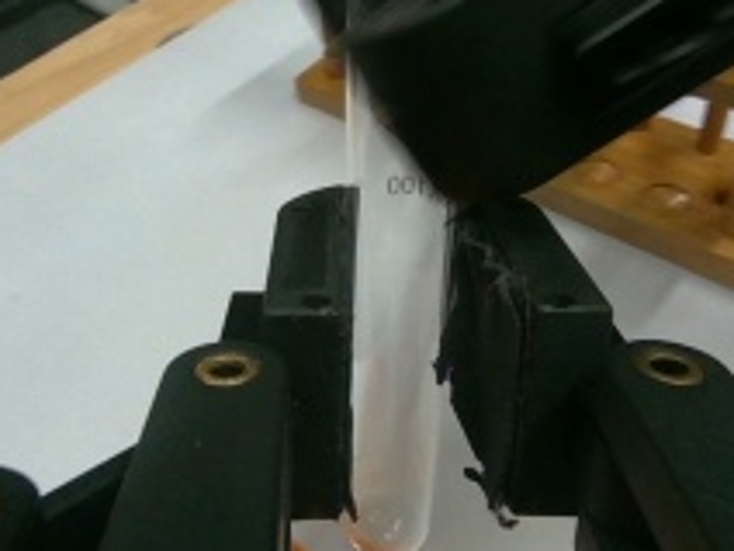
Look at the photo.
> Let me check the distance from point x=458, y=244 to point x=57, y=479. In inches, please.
About 9.0 inches
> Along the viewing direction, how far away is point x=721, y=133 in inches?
About 12.7 inches
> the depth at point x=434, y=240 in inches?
About 3.4 inches
